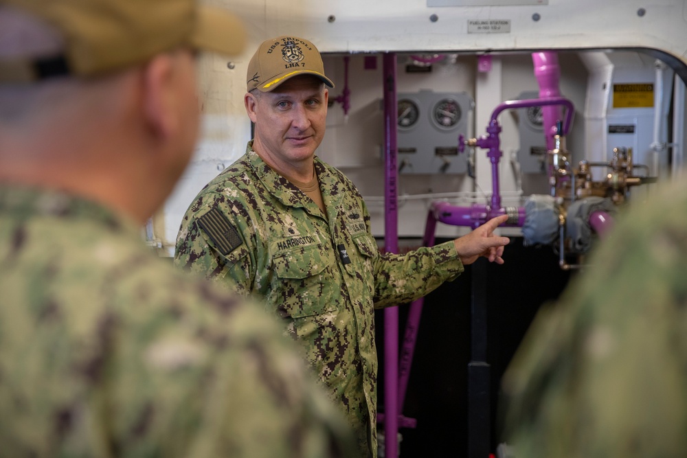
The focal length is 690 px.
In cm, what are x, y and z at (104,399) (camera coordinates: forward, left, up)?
(47, 16, -12)

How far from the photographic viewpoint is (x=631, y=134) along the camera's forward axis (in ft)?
10.1

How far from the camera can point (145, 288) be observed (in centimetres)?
50

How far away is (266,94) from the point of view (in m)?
1.78

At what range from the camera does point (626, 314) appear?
0.45 meters

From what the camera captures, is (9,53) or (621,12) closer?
(9,53)

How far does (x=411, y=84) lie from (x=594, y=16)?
5.88 feet

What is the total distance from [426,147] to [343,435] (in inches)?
123

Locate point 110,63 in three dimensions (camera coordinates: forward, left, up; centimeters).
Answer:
(50, 17, 12)

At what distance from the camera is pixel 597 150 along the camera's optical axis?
10.7 feet

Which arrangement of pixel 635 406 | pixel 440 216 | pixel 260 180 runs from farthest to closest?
pixel 440 216
pixel 260 180
pixel 635 406

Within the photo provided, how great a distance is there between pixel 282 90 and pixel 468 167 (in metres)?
1.80

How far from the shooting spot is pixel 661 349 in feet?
1.45

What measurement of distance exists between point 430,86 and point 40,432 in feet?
11.0

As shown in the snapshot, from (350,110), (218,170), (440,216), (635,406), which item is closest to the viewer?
(635,406)

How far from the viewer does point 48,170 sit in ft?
1.71

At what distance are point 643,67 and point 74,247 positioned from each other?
10.2ft

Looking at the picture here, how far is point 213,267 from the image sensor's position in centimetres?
153

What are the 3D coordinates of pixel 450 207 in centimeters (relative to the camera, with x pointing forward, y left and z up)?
(281, -43, 9)

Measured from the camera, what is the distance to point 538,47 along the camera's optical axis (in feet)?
6.14

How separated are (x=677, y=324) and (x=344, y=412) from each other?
1.31m

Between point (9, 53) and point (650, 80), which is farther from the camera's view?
point (650, 80)

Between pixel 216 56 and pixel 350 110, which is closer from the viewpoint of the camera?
pixel 216 56
